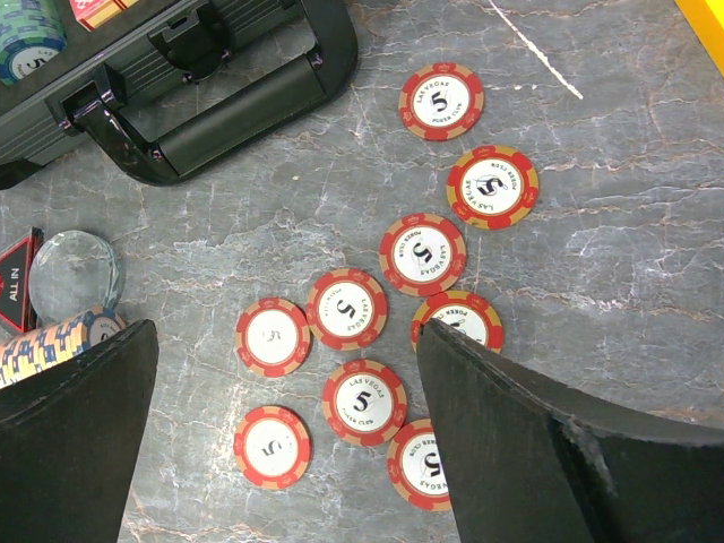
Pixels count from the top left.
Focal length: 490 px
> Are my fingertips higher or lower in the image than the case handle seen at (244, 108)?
lower
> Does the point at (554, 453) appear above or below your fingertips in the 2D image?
below
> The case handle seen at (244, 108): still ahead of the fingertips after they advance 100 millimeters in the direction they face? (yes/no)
yes
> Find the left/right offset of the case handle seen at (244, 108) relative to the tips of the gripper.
22 millimeters left
